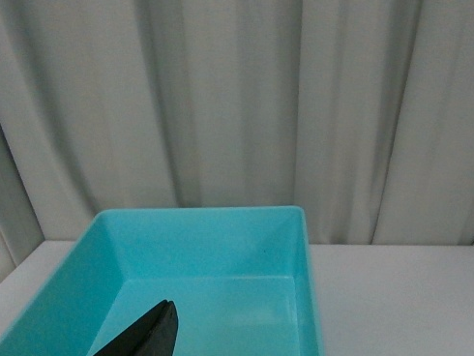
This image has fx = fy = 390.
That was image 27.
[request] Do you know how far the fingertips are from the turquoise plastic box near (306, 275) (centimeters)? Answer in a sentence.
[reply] From the end effector fingertips to the turquoise plastic box near (306, 275) it is 27.4 cm.
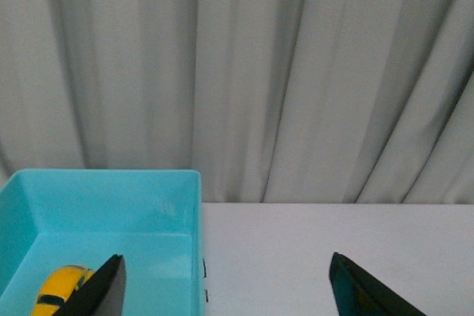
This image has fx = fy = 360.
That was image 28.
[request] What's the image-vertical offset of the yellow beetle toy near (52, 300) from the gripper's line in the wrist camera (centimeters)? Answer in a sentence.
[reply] To line the gripper up with the yellow beetle toy near (52, 300) in its own frame, it must move 21.1 cm down.
